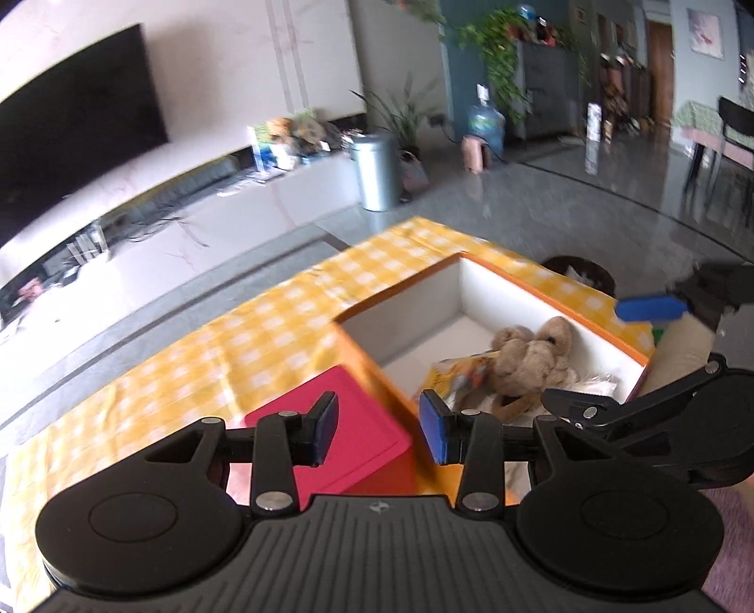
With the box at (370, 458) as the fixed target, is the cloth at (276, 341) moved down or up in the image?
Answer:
down
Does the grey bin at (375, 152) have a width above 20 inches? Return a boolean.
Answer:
false
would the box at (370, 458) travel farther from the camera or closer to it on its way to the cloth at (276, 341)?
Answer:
farther
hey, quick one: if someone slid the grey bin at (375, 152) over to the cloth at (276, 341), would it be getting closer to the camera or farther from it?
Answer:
closer
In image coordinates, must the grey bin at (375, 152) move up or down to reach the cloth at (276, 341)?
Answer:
down
